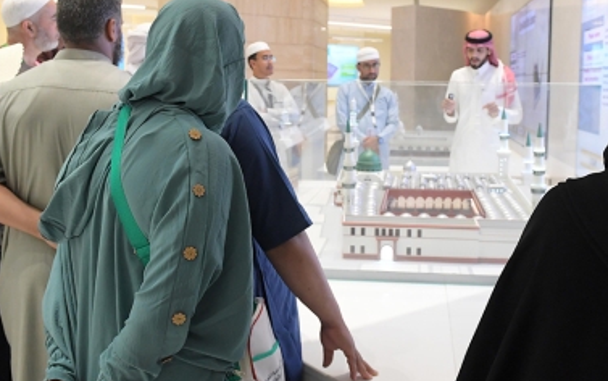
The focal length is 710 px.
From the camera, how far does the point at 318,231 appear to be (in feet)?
10.5

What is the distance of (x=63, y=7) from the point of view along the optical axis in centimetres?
179

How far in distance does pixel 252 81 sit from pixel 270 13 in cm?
732

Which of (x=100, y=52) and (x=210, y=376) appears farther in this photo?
(x=100, y=52)

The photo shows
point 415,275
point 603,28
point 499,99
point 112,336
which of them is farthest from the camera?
point 603,28

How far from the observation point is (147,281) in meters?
1.15

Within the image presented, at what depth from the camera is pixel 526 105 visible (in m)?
3.28

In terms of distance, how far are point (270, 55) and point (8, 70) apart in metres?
3.77

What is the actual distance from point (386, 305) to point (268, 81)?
1697 mm

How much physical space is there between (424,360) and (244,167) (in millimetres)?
786

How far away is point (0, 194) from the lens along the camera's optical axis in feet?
5.84

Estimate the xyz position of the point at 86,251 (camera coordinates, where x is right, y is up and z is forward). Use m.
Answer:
(-0.38, -0.11, 1.28)

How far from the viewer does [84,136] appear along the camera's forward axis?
141 centimetres

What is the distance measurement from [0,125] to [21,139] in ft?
0.22

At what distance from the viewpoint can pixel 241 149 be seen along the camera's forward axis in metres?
1.45

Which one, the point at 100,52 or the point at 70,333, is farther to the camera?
the point at 100,52

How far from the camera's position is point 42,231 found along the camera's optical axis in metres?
1.41

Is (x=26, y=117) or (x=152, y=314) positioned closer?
(x=152, y=314)

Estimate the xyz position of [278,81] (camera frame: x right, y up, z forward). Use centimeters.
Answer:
(-13, 58, 375)

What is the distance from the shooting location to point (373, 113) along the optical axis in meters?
3.52

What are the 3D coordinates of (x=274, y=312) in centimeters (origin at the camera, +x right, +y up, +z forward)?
(-6, -27, 160)

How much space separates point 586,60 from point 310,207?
3186 mm

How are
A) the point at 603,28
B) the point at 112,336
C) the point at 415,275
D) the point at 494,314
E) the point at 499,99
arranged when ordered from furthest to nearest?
1. the point at 603,28
2. the point at 499,99
3. the point at 415,275
4. the point at 112,336
5. the point at 494,314
